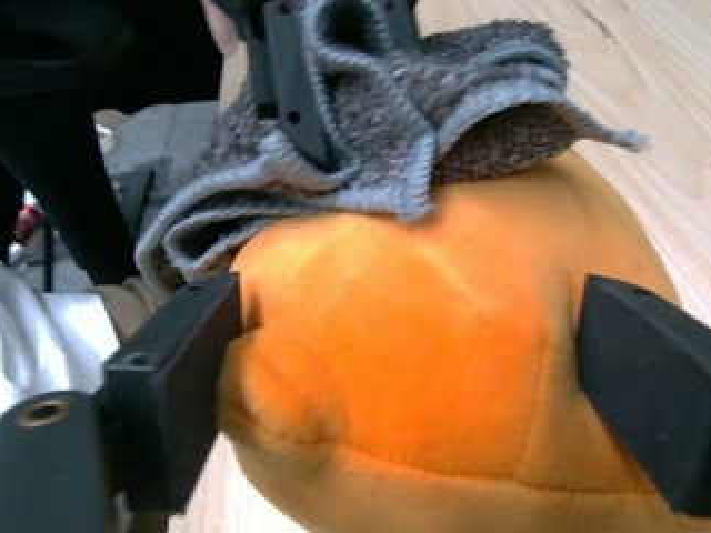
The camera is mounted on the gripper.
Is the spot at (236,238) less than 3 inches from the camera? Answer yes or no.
No
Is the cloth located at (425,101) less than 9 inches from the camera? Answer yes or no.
Yes
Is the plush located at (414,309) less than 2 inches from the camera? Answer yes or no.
No
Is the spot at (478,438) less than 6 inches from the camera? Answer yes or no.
Yes
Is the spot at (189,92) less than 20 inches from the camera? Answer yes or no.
No
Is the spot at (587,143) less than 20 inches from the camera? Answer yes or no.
Yes
